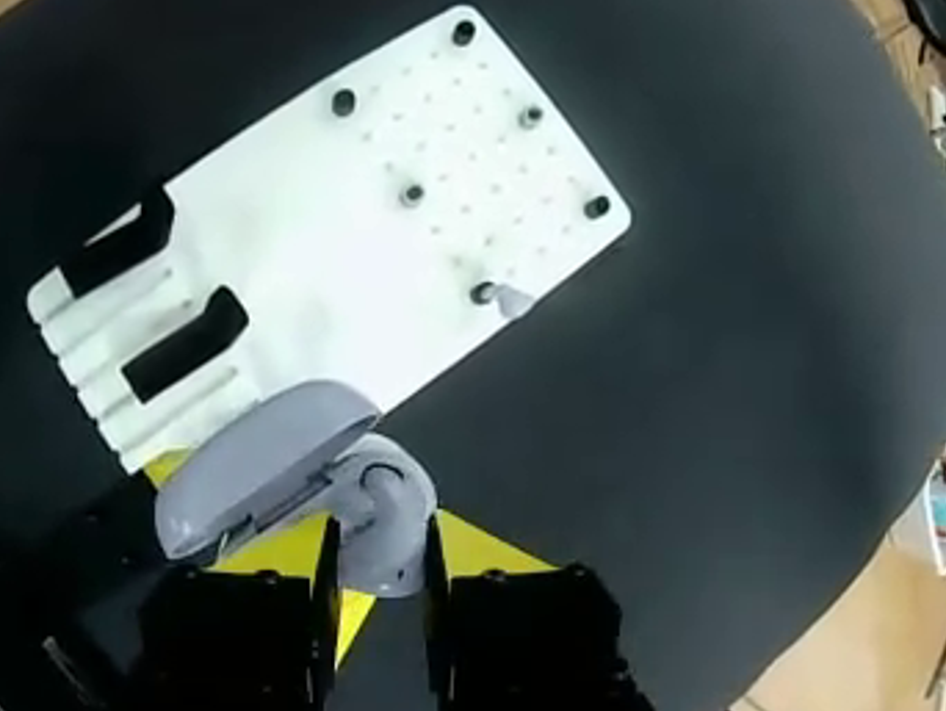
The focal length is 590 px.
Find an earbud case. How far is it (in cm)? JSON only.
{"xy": [280, 460], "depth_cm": 9.4}
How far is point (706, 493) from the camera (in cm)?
31.0
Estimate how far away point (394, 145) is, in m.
0.29
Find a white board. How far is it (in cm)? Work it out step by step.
Location: (360, 217)
Edges: (239, 133), (412, 393)
Size in pixels = sqrt((412 - 239)**2 + (393 - 133)**2) = 312 px
Real size ~ 16.0 cm
Depth = focal length * real size / size in pixels = 590 * 16.0 / 312 = 30.3 cm
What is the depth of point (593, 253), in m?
0.30
